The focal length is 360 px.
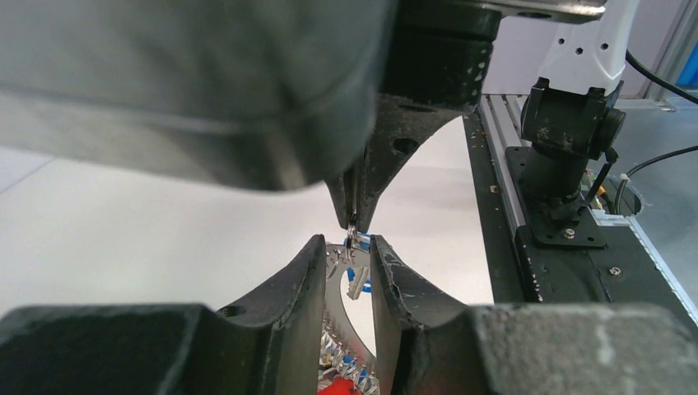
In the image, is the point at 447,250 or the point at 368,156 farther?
the point at 447,250

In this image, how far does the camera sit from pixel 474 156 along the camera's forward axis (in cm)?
53.4

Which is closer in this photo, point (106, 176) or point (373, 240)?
point (373, 240)

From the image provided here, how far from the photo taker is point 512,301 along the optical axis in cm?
33.9

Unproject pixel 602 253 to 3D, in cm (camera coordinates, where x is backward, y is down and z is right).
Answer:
(-35.8, 5.4, 25.5)

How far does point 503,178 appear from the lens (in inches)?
18.64

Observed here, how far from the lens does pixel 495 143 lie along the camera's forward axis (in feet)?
1.79

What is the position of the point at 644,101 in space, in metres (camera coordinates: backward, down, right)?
(-0.620, -0.175, 0.517)

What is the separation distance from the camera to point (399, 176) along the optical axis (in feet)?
1.63

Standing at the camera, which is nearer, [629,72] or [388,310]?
[388,310]

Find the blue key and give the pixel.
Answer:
(359, 285)

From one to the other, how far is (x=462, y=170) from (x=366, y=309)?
0.866ft

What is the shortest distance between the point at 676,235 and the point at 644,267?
0.246ft

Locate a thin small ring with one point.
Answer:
(352, 241)

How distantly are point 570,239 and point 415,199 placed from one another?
17.7cm

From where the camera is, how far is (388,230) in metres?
0.41

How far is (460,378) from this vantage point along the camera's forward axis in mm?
38

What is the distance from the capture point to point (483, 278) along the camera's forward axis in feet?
1.16

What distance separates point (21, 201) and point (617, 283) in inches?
29.78
